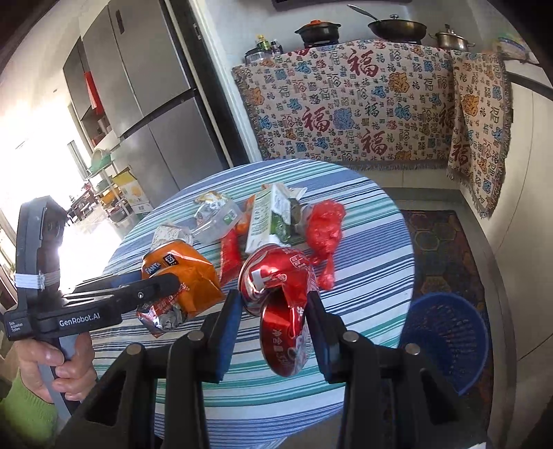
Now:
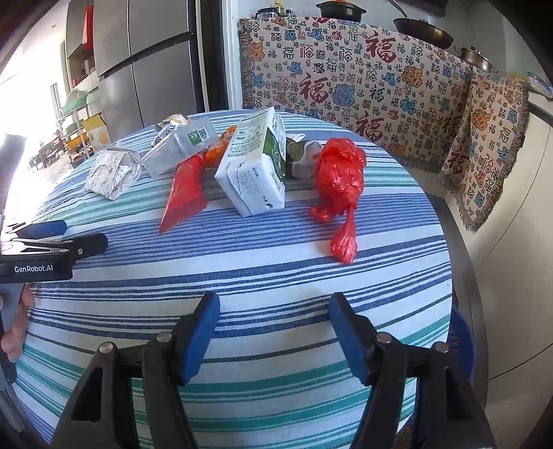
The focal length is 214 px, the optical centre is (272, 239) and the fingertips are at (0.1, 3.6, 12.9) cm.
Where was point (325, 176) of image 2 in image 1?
[311, 237]
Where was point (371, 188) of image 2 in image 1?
[354, 228]
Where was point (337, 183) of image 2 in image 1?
[319, 241]
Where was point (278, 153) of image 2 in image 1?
[283, 223]
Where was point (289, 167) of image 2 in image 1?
[293, 228]
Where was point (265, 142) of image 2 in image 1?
[271, 224]
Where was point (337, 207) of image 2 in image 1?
[322, 255]
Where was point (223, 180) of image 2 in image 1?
[249, 253]
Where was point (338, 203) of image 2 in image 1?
[322, 253]
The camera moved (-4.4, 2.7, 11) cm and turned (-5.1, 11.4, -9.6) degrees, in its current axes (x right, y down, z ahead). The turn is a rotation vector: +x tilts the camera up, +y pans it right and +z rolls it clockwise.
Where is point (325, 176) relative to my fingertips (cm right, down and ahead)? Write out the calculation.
Same point in image 1: (311, 237)
Lens distortion: small
Corrected for the turn = (311, 237) rotated by (5.1, -11.4, 9.6) degrees = (270, 221)
Disparity in x = 270 - 325 = -55 px
Pixels from centre = 270 - 272 = -2 px
Depth = (focal length * move right - pixels from centre * move ahead) / disparity = (214 * (-4.4) - (-2) * 11) / (-55) = (-941.6 - (-22)) / (-55) = -919.6 / (-55) = 16.7 cm
Right of the camera ~ 4.3 cm
Down from the camera ~ -5.1 cm
From the fingertips = (right, down, depth) - fingertips = (4.3, -5.1, 16.7) - (0.1, 3.6, 12.9) = (4.2, -8.7, 3.8) cm
Between the fingers? no
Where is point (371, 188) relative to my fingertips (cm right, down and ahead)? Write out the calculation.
Same point in image 1: (354, 228)
Lens distortion: too large to triangulate
Depth by eye ~ 21.5 cm
Right of the camera ~ 11.0 cm
Down from the camera ~ -5.7 cm
From the fingertips = (right, down, depth) - fingertips = (11.0, -5.7, 21.5) - (0.1, 3.6, 12.9) = (10.9, -9.3, 8.6) cm
Between the fingers? no
